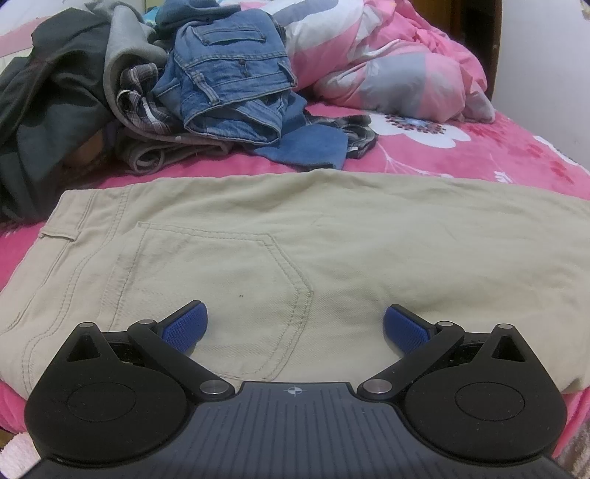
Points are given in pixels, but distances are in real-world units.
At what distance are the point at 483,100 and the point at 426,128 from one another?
288 mm

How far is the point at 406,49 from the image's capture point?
0.55 metres

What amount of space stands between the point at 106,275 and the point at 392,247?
7.66 inches

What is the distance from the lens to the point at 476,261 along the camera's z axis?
0.546 ft

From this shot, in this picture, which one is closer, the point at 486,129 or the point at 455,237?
the point at 455,237

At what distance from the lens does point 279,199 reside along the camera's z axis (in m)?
0.22

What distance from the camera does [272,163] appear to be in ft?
1.07

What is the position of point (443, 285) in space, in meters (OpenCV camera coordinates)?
(0.090, 0.026, 0.151)

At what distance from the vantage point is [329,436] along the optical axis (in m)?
0.04

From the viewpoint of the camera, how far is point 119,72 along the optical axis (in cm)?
24.6

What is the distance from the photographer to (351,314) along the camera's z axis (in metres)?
0.14

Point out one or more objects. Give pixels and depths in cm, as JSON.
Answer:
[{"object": "pink flowered bedspread", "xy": [498, 147], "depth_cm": 43.3}, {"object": "crumpled pink quilt", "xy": [398, 63], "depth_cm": 46.5}, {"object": "plaid shirt", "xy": [144, 103], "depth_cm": 28.2}]

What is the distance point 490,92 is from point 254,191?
2369mm

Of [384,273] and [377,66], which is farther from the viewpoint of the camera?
[377,66]

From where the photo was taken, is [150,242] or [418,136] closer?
[150,242]

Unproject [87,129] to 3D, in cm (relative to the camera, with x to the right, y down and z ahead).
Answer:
(-24.7, -13.4, 23.9)

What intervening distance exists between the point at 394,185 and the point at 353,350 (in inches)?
6.81

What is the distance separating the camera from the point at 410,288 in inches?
5.87
